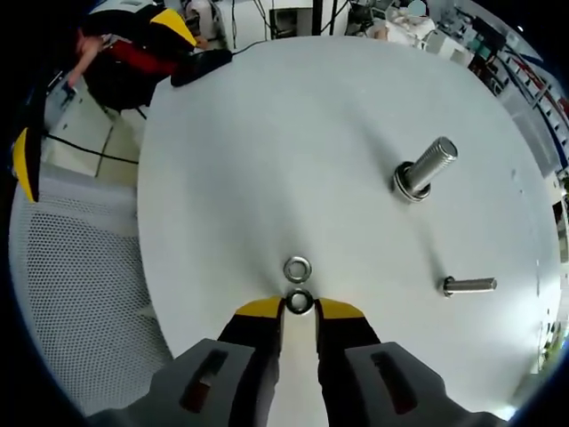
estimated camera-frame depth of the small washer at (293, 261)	13.4 centimetres
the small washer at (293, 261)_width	2.0 centimetres
